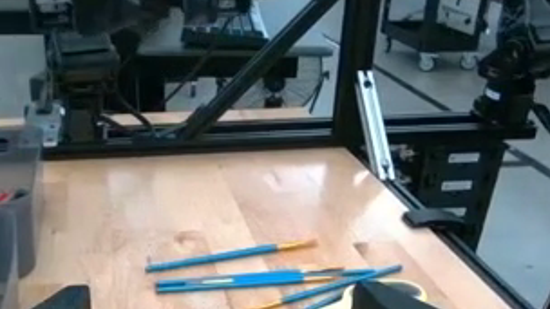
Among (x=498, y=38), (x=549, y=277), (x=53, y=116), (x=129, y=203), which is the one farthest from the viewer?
(x=549, y=277)

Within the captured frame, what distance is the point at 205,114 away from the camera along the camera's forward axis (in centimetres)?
77.9

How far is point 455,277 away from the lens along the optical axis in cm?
55.4

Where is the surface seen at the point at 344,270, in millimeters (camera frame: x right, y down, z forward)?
(61, 106, 549)

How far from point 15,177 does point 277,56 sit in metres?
0.360

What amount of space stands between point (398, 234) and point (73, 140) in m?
0.419

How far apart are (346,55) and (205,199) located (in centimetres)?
28.1

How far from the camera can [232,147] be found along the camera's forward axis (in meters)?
0.794

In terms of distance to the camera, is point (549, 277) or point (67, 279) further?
point (549, 277)

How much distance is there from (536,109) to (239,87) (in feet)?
1.396

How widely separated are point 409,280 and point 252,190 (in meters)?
0.218

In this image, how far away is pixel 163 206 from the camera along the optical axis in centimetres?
63.7

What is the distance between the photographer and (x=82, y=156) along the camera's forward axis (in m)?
0.737

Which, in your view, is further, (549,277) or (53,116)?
(549,277)

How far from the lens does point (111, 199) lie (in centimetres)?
64.1

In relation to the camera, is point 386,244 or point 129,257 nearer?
point 129,257

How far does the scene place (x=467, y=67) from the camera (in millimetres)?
4281

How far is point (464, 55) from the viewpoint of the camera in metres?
4.439

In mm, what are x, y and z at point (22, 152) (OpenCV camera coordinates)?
(-281, -3, 618)

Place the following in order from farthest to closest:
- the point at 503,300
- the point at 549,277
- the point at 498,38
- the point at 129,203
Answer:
the point at 549,277
the point at 498,38
the point at 129,203
the point at 503,300

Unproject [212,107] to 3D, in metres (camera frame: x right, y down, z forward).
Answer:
(-0.085, -0.061, 0.777)

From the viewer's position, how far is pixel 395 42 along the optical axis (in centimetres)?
459.6

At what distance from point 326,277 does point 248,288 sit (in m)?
0.072
